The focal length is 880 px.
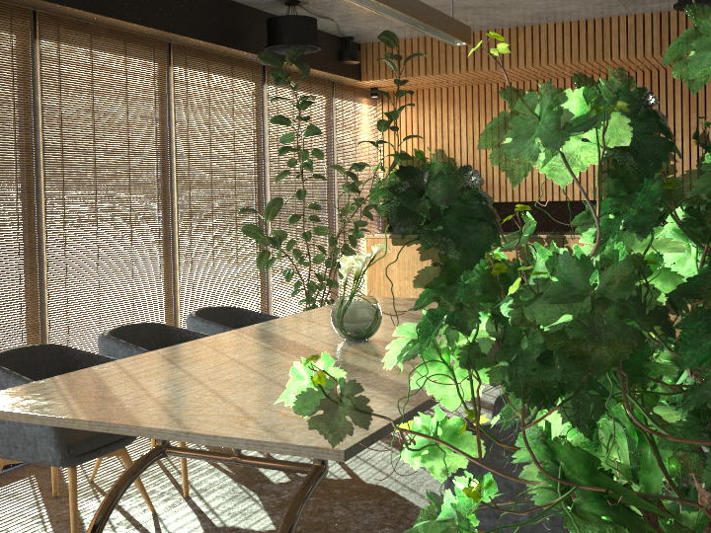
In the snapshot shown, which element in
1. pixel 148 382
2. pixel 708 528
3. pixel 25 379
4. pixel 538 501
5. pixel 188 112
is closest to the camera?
pixel 538 501

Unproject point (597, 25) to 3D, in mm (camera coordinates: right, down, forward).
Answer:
(2455, -2444, 8745)

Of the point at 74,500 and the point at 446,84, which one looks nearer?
the point at 74,500

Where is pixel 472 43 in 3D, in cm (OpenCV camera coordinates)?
(126, -240, 933)

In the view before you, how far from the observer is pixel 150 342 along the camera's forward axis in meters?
5.85

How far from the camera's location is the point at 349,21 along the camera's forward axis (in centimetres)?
863

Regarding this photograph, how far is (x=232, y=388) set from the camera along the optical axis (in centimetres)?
380

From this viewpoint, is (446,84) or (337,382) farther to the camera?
(446,84)

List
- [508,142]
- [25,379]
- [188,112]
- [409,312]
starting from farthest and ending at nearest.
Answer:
[188,112], [409,312], [25,379], [508,142]

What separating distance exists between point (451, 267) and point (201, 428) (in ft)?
7.79

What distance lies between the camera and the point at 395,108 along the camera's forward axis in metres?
8.17

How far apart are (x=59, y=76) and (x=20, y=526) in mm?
3052

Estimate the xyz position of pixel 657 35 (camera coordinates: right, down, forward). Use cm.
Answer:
(297, -228, 851)

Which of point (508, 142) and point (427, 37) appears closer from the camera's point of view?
point (508, 142)

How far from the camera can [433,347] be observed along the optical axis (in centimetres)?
104

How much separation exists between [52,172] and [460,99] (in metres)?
5.88

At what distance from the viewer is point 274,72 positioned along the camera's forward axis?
8.00 m

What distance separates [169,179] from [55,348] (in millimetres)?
2507

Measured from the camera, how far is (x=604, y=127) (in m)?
0.82

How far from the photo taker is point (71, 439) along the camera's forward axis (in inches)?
181

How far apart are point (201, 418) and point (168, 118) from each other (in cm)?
442

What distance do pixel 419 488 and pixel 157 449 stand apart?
6.03 feet

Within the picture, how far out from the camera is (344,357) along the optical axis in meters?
4.45
